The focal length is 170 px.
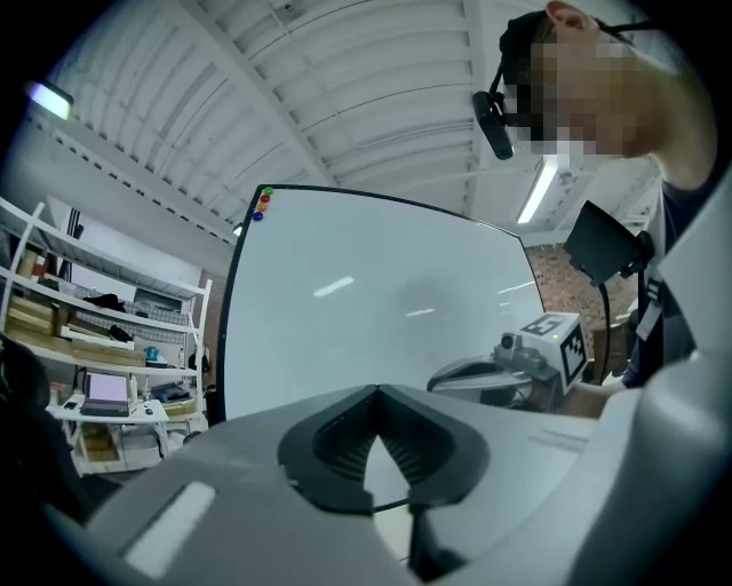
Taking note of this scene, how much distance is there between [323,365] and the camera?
327 millimetres

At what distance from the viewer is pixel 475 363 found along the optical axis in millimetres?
195

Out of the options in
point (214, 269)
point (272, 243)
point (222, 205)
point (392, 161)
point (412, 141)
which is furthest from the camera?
point (214, 269)

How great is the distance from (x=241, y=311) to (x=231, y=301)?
36 mm

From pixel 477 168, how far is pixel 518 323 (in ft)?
5.065

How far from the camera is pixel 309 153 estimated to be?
111.8 centimetres

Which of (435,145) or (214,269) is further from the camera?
(214,269)

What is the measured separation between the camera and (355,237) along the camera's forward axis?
0.435 metres

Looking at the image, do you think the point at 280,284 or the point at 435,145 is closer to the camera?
the point at 280,284

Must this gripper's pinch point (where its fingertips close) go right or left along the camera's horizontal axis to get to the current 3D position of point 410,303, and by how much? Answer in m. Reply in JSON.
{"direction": "right", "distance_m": 0.091}

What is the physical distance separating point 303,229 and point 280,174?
5.115 feet

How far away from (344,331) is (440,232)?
439 millimetres

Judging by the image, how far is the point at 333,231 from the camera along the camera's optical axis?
42.5 cm

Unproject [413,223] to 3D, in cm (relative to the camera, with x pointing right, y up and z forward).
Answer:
(13.7, 23.2, 50.4)

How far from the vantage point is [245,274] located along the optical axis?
0.338m

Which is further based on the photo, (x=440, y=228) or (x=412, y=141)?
(x=412, y=141)

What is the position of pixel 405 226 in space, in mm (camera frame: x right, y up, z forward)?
(108, 217, 493)

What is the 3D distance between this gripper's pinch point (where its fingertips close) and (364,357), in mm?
253

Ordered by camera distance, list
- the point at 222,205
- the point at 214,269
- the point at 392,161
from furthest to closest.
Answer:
the point at 214,269, the point at 222,205, the point at 392,161

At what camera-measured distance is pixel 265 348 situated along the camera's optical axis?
308 mm

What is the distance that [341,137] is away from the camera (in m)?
1.122

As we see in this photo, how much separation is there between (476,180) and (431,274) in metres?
1.665

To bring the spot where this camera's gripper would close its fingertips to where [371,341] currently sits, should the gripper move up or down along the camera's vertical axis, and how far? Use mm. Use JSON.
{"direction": "down", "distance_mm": 42}

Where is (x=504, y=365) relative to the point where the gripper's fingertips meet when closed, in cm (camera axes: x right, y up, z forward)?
(16.6, -3.4, 7.0)

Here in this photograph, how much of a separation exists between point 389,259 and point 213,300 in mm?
5652

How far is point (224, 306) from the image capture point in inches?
12.03

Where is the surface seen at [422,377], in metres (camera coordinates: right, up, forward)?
(0.122, -0.183, 0.367)
